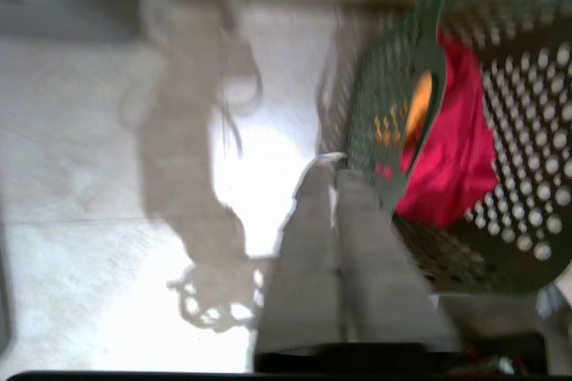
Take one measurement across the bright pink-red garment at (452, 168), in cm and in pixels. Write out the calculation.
Real size ≈ 26.4 cm
Edges: (438, 226), (479, 67)
Size in pixels = √((479 − 438)² + (226 − 67)²) = 164 px
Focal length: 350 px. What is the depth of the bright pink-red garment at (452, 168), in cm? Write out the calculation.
Depth = focal length × real size / size in pixels = 350 × 26.4 / 164 = 56.3 cm
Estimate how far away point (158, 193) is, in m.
0.635
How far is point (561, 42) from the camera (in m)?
0.476
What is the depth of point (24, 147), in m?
0.577
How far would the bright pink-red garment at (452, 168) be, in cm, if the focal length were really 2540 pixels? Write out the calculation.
Depth = focal length × real size / size in pixels = 2540 × 26.4 / 164 = 408.9 cm
